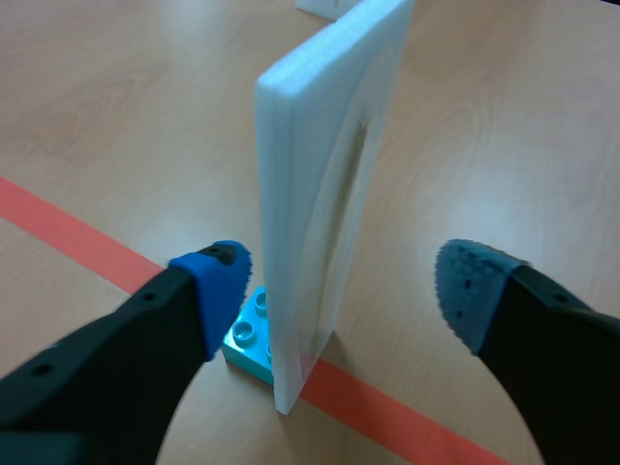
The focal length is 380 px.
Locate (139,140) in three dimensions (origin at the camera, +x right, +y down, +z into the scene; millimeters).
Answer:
(-111, -63, 241)

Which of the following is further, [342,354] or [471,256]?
[342,354]

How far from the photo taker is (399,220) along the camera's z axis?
0.725 ft

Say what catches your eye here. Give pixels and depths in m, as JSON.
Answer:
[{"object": "small cyan brick", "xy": [250, 339], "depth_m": 0.158}]

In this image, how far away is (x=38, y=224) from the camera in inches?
7.88

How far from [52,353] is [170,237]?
5.44 inches

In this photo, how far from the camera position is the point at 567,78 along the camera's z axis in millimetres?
329

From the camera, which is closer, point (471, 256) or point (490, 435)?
point (471, 256)

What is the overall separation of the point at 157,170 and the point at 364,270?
0.136m

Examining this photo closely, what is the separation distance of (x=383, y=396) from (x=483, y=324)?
0.246 ft

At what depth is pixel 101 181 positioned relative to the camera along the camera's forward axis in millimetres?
220

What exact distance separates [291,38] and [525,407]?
0.324m

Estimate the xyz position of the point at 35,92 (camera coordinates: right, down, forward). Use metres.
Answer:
(-0.191, -0.102, 0.259)

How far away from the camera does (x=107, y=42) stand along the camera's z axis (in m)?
0.300

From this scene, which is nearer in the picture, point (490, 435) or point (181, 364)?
point (181, 364)

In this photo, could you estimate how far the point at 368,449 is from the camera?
152mm

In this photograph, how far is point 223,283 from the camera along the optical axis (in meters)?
0.108

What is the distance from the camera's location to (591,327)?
75 millimetres
